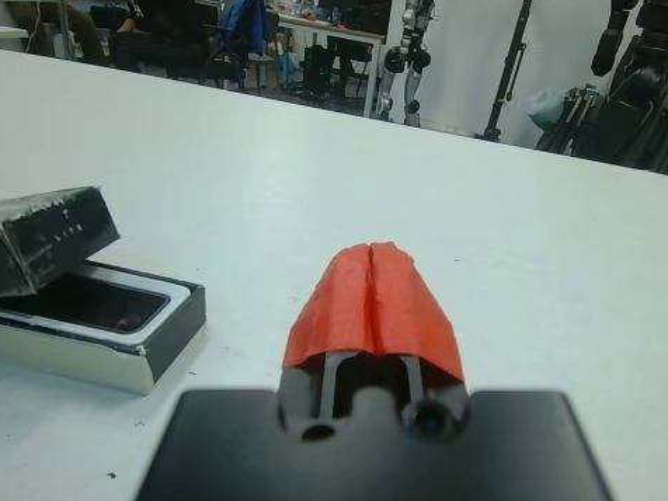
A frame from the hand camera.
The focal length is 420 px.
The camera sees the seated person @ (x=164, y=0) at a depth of 199.2 cm.
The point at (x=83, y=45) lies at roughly 246.4 cm from the camera.
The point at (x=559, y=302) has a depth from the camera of 25.3 cm.
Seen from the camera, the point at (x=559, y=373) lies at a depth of 19.5 cm.
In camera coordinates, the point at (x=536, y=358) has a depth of 20.3 cm.
